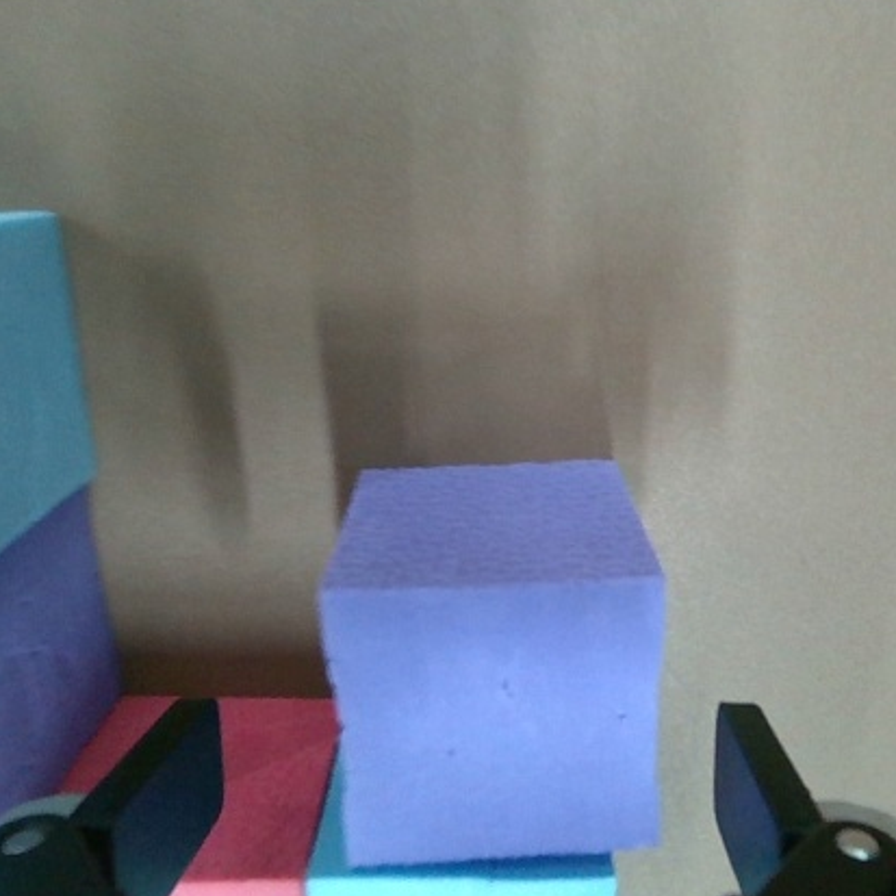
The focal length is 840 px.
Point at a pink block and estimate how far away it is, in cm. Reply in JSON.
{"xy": [237, 894], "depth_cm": 16.0}
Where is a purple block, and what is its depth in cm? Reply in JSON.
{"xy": [493, 595], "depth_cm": 13.8}
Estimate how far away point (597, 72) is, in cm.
17.2
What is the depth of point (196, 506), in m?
0.198
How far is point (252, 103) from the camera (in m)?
0.171
